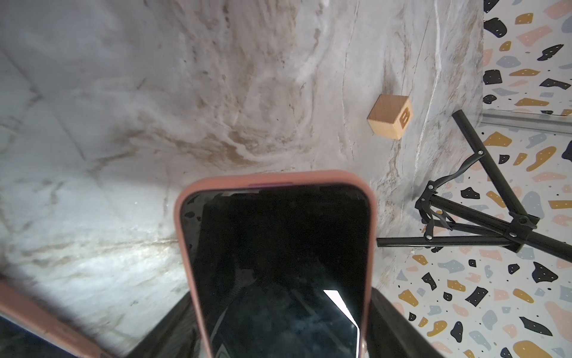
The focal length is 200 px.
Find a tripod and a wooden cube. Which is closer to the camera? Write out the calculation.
Tripod: pixel (497, 233), depth ≈ 33.1 cm
Wooden cube: pixel (390, 116), depth ≈ 19.9 cm
Depths: 19.9 < 33.1
Answer: wooden cube
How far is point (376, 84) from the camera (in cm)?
20.2
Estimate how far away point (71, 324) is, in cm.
11.1
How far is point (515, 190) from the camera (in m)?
0.517
